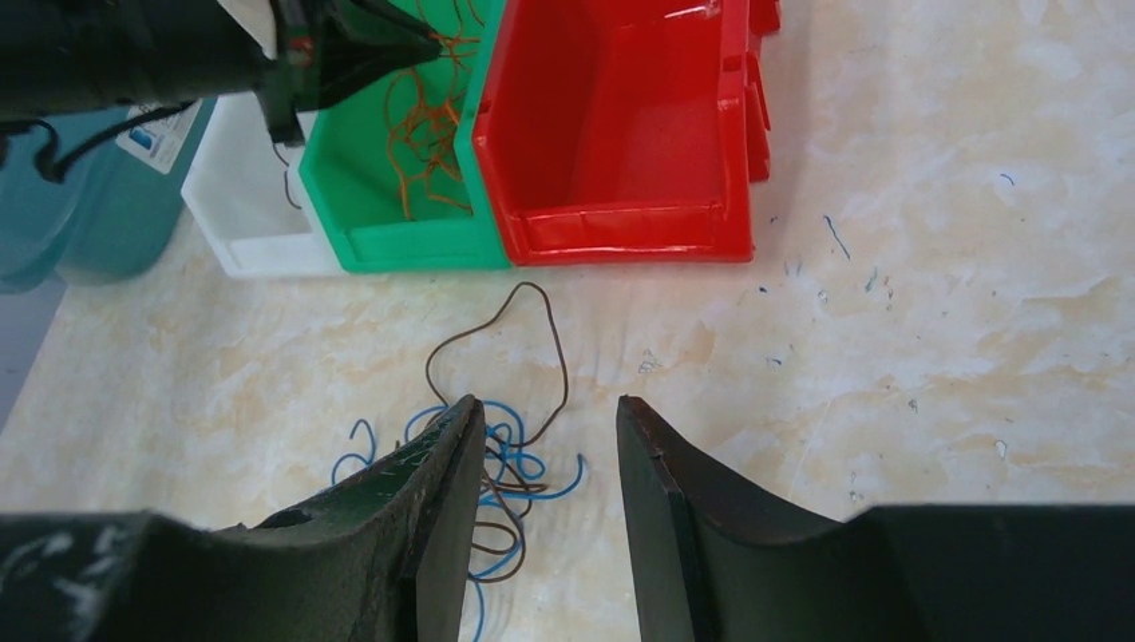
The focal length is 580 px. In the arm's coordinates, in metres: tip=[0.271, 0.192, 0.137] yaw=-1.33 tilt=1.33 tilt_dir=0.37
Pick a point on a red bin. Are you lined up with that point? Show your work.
Red bin: pixel (620, 139)
Going straight down, the gripper lands at: (689, 479)
Error right in the image: about -0.020 m
Error up in the image: about 0.186 m
Image right, in the arm's axes = (cos(yaw), sin(yaw)) = (cos(-1.33), sin(-1.33)) = (0.238, -0.971)
Image up, in the arm's axes = (-sin(yaw), cos(yaw)) = (0.971, 0.238)
Move = error right * image right + error up * image up = -0.020 * (0.238, -0.971) + 0.186 * (0.971, 0.238) = (0.176, 0.064) m
New position = tip + move = (0.271, 0.192) + (0.176, 0.064) = (0.447, 0.256) m
Distance to move = sqrt(0.176^2 + 0.064^2) = 0.187 m
Lined up (within 0.02 m)? 0.187 >= 0.02, so no
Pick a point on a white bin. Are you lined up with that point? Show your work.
White bin: pixel (273, 246)
Going straight down, the gripper lands at: (689, 479)
Error right in the image: about -0.248 m
Error up in the image: about 0.160 m
Image right, in the arm's axes = (cos(yaw), sin(yaw)) = (cos(-1.33), sin(-1.33)) = (0.238, -0.971)
Image up, in the arm's axes = (-sin(yaw), cos(yaw)) = (0.971, 0.238)
Move = error right * image right + error up * image up = -0.248 * (0.238, -0.971) + 0.160 * (0.971, 0.238) = (0.096, 0.279) m
New position = tip + move = (0.271, 0.192) + (0.096, 0.279) = (0.367, 0.471) m
Distance to move = sqrt(0.096^2 + 0.279^2) = 0.295 m
Lined up (within 0.02 m)? 0.295 >= 0.02, so no
